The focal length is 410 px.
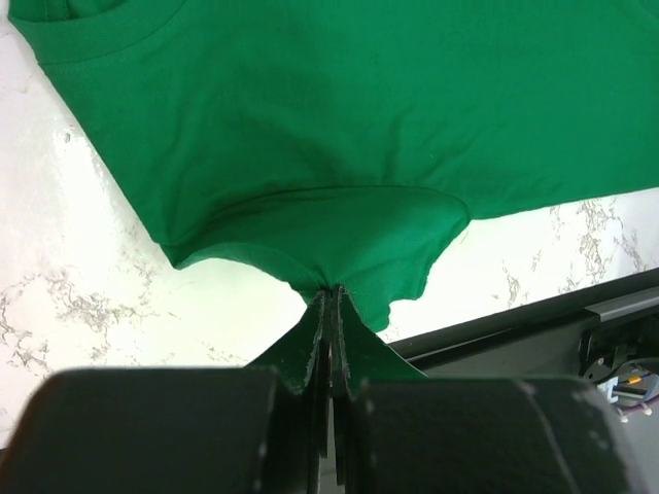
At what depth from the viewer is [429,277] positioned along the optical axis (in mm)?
331

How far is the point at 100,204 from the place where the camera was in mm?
230

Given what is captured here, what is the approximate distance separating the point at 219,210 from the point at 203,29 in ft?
0.338

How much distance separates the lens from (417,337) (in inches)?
13.64

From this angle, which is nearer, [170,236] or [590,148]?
[170,236]

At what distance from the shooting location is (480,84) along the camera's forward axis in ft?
0.973

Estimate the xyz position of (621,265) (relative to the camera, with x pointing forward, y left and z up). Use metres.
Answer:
(0.425, -0.304, -0.017)

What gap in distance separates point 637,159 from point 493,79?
0.190 meters

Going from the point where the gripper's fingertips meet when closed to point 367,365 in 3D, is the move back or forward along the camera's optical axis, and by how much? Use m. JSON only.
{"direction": "back", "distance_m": 0.069}

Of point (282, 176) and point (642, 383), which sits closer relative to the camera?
point (282, 176)

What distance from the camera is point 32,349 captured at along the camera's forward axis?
235 millimetres

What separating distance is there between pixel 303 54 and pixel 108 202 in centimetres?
14.5

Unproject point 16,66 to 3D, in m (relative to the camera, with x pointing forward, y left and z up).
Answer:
(0.201, 0.160, 0.092)

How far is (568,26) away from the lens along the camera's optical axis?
312 mm

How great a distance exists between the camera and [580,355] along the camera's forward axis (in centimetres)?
43.2

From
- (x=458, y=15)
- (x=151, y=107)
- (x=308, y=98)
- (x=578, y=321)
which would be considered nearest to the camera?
(x=151, y=107)

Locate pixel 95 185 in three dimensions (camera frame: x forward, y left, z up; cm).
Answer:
(22.7, 13.6, 3.6)

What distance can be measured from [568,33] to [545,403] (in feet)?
1.229

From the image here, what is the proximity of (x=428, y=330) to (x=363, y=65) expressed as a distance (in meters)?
0.217

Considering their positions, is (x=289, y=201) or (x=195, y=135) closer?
(x=195, y=135)

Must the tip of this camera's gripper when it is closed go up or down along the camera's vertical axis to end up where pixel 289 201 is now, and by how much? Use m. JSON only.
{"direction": "up", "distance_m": 0.050}

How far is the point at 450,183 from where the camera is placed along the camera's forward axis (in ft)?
1.018

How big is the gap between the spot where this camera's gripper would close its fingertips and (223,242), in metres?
0.106

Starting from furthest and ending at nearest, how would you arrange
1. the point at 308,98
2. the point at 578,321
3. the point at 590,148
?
the point at 578,321 > the point at 590,148 > the point at 308,98

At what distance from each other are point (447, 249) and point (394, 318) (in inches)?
2.79

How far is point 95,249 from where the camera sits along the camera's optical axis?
9.24 inches

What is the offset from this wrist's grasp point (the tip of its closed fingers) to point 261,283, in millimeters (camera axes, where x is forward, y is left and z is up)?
(130, 50, -6)
